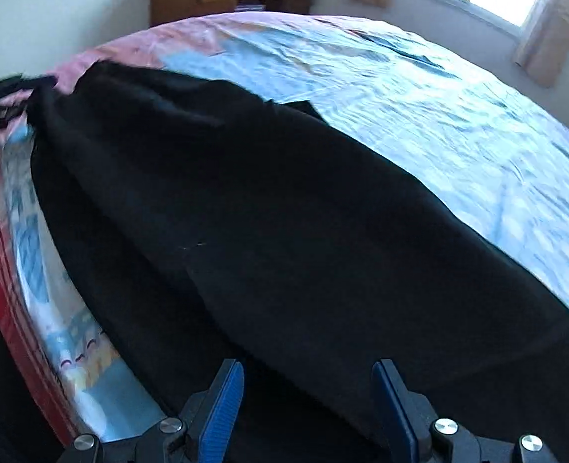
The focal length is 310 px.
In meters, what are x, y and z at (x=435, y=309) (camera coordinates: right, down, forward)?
(0.086, 0.042, 0.154)

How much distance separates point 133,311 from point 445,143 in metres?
0.371

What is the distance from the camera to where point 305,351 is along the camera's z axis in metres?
0.138

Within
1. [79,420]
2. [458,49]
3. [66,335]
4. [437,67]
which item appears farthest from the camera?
[458,49]

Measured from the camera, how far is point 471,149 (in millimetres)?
339

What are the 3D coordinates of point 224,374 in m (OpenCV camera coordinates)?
(-0.021, 0.048, 0.095)

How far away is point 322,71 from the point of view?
43.8 cm

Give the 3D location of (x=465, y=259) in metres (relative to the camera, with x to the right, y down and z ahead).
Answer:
(0.114, 0.014, 0.170)

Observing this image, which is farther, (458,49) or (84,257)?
(458,49)

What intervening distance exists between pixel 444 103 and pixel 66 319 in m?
0.569

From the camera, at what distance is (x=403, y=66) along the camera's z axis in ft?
1.807

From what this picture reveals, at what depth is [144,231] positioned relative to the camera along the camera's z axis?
178 mm

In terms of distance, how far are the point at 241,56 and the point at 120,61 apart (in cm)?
20.9

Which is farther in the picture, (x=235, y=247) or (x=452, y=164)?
(x=452, y=164)

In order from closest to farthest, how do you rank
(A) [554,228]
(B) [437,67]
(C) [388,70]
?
(A) [554,228] → (C) [388,70] → (B) [437,67]

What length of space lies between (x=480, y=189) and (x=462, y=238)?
0.144m

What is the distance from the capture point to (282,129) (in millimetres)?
212

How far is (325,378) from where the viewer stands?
12.9 cm

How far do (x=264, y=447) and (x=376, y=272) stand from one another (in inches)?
4.39

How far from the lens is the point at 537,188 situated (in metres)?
0.310

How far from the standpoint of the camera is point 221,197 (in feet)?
0.641

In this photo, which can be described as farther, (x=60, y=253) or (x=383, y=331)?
(x=60, y=253)

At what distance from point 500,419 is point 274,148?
0.222 m
